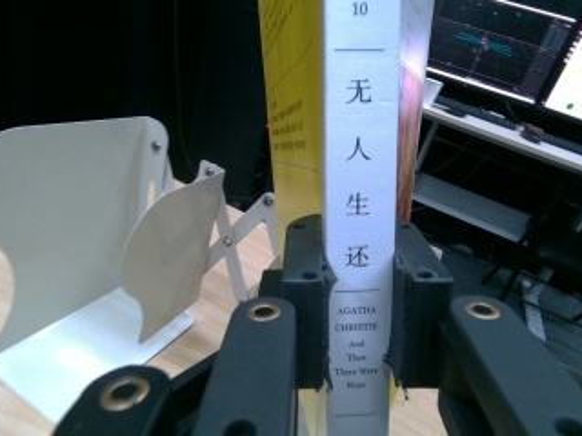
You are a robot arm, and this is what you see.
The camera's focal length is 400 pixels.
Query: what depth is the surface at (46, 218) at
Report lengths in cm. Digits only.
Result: 29.2
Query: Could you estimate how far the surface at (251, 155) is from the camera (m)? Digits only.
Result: 1.889
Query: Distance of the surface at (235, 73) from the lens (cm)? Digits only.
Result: 177.0
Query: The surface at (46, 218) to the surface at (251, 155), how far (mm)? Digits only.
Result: 1624
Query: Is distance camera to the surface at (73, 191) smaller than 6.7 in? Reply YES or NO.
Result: NO
